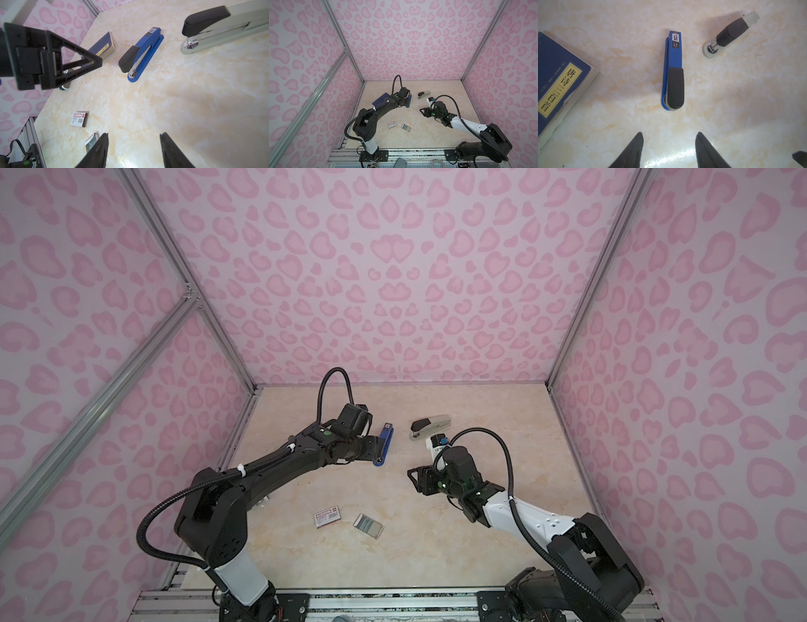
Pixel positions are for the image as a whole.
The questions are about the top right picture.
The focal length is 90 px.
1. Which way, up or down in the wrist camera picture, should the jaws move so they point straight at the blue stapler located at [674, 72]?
up
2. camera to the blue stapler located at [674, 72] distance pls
15.6 cm
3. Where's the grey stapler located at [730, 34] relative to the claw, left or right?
right
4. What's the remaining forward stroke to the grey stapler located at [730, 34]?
12.2 cm
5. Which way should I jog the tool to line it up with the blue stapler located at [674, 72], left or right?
right
